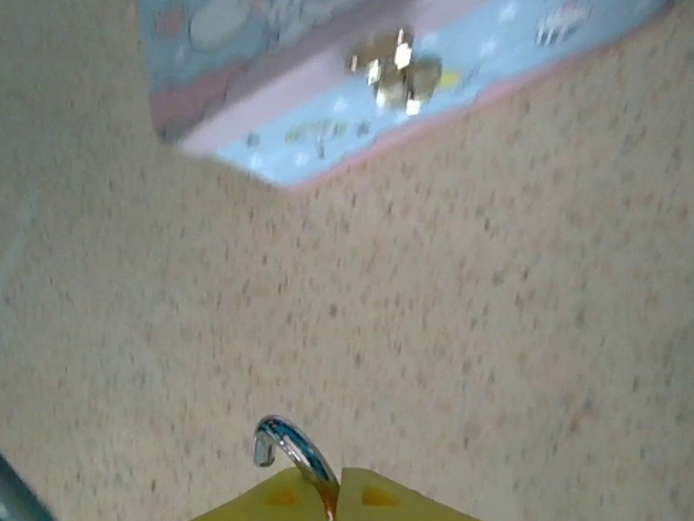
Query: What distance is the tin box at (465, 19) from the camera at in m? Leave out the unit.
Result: 0.17
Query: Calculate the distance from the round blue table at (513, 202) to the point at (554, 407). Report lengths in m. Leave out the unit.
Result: not in this picture
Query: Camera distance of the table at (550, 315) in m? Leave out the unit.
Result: 0.19
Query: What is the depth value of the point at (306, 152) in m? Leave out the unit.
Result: 0.23
